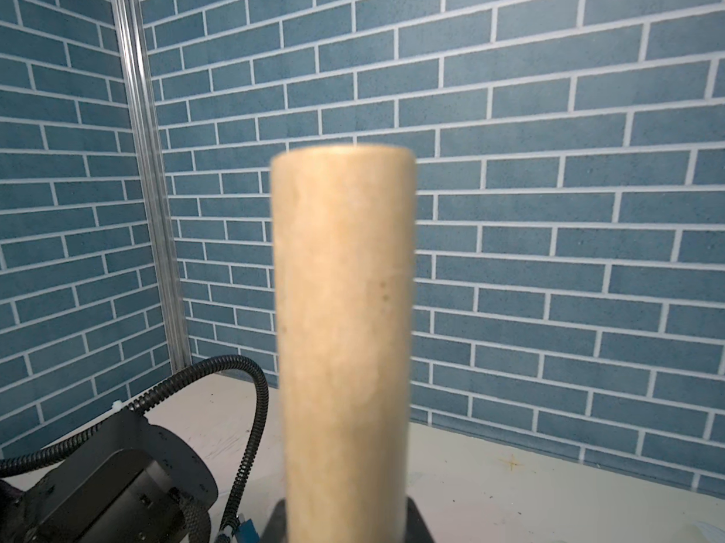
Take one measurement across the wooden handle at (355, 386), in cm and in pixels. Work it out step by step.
Actual size ≈ 2.0 cm
Edge pixels: (280, 386), (409, 386)
Size in pixels = 409 - 280 = 129 px
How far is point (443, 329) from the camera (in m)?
0.612
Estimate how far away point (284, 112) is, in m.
0.647
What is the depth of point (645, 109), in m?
0.444
